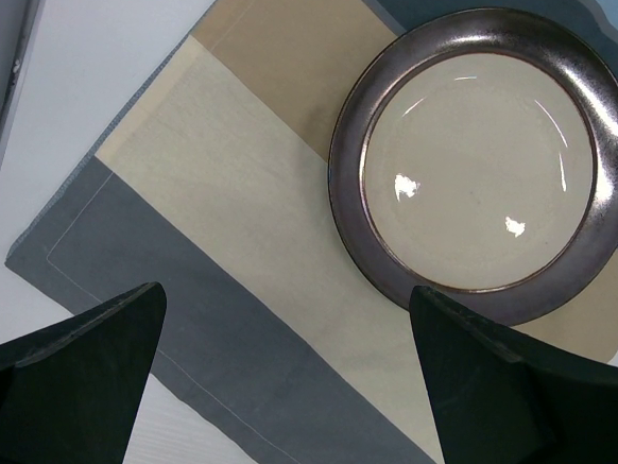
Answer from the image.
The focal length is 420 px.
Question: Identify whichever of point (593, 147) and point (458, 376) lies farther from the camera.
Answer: Point (593, 147).

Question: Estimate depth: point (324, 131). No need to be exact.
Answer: 0.30 meters.

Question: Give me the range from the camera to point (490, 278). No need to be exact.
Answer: 0.31 meters.

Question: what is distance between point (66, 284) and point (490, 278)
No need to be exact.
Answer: 0.32 meters.

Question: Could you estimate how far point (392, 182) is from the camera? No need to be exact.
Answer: 0.30 meters.

